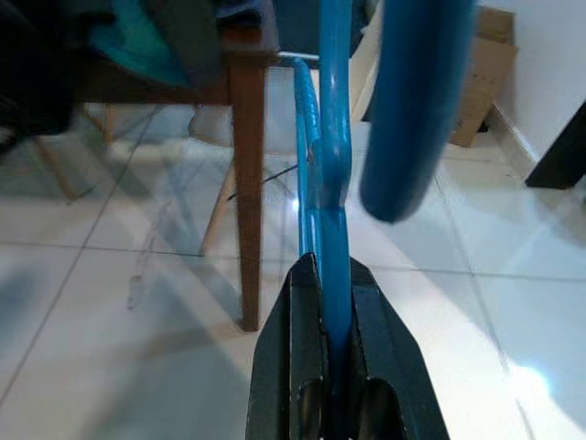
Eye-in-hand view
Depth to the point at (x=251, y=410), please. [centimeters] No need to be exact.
6 centimeters
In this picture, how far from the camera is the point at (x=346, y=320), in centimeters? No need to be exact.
7 centimeters
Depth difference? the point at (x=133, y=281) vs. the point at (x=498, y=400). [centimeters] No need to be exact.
22 centimeters
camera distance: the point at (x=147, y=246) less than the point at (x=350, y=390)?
no
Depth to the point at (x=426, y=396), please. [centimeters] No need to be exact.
6 centimeters
